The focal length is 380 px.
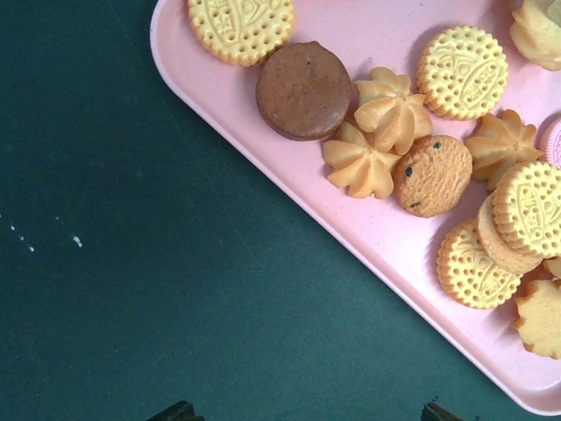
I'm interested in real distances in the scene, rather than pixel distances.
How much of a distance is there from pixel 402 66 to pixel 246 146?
0.298 ft

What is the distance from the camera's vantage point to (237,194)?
0.192 m

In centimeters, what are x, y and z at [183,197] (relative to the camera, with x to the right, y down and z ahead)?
(-4.7, -0.6, 19.1)

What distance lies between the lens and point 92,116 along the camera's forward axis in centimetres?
18.6

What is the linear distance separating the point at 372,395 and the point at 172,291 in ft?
0.394

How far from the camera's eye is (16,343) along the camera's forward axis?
18.8 cm

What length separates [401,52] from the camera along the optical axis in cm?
19.3

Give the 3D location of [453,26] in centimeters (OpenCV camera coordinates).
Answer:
(9.1, -9.7, 19.4)

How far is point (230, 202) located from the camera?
0.631ft

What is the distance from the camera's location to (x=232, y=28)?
17.5 cm

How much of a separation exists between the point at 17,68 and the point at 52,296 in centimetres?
10.6

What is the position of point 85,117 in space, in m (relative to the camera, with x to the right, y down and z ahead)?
(-0.091, -0.043, 0.185)

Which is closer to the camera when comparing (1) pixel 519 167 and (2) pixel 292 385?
(1) pixel 519 167

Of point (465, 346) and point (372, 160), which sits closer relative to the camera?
point (372, 160)

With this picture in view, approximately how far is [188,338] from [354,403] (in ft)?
0.313

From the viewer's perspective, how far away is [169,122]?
188mm

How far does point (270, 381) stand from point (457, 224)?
0.130 m

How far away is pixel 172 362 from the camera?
19.4 cm

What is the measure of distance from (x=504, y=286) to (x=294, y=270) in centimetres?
11.1

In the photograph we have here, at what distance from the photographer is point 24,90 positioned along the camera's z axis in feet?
0.600
